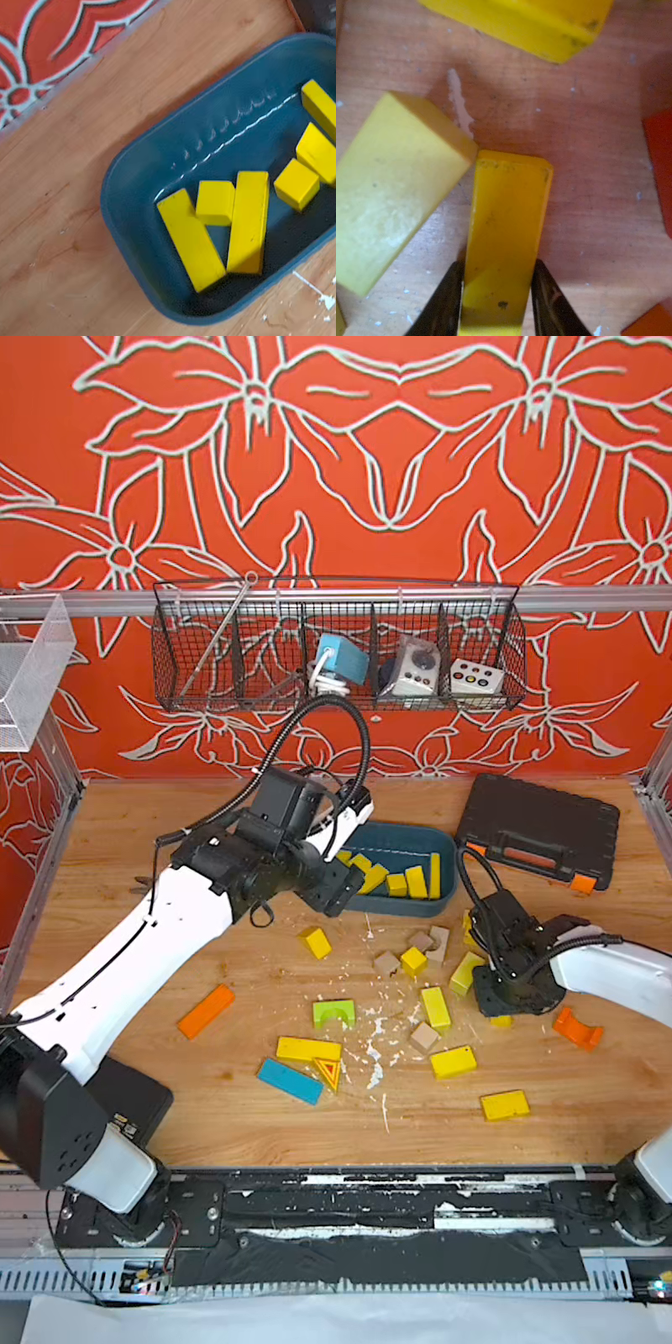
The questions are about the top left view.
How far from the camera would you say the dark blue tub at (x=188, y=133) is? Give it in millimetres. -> Maybe 376mm.
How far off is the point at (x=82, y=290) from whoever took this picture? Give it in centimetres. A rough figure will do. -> 39cm.
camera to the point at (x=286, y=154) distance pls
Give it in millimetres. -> About 370mm from the camera.
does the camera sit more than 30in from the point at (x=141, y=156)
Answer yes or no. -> No.
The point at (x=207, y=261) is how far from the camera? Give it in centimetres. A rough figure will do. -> 34cm or so.
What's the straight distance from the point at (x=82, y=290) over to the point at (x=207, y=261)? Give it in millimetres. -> It's about 125mm.
